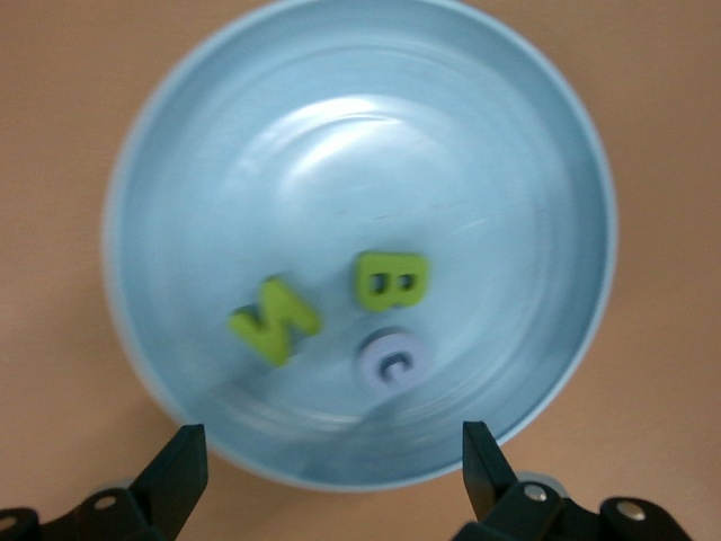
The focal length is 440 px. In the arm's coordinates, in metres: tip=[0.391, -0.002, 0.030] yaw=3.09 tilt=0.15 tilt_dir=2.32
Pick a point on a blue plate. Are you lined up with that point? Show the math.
Blue plate: at (334, 130)
Going straight down, the gripper lands at: (330, 384)
Offset right in the image ≈ 0.004 m
Offset up in the image ≈ 0.111 m
Image right, in the arm's axes = (cos(yaw), sin(yaw)) = (cos(3.09), sin(3.09)) = (-0.999, 0.052)
Image up, in the arm's axes = (-sin(yaw), cos(yaw)) = (-0.052, -0.999)
Move = offset right * image right + offset up * image up = 0.004 * (-0.999, 0.052) + 0.111 * (-0.052, -0.999) = (-0.010, -0.111) m
Goal = tip + move = (0.391, -0.002) + (-0.010, -0.111) = (0.381, -0.113) m
Distance to move = sqrt((-0.010)^2 + (-0.111)^2) = 0.111 m
Lined up (within 0.02 m)? 0.111 >= 0.02, so no
